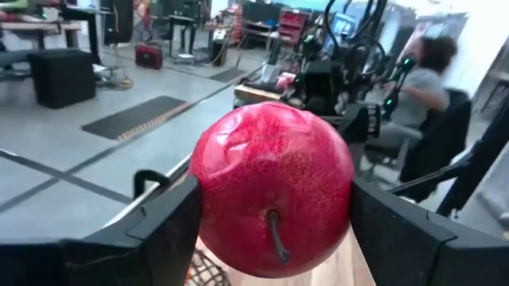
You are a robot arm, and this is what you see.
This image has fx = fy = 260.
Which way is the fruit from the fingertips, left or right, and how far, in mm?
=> Should be 4 mm to the left.
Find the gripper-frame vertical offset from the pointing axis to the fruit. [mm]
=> Looks like 7 mm up.
